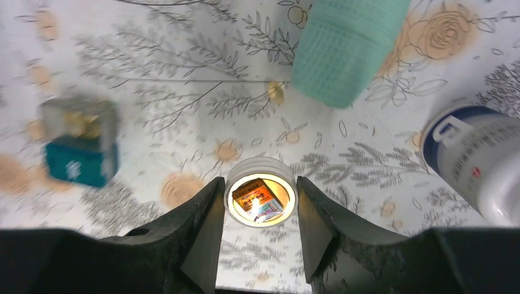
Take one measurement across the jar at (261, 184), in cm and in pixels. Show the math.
Real size ~ 3.8 cm
Endpoints: (261, 157), (261, 226)
Size in pixels = 226 - 157 = 69 px
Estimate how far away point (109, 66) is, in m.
0.169
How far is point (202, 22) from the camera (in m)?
0.156
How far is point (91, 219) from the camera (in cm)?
22.8
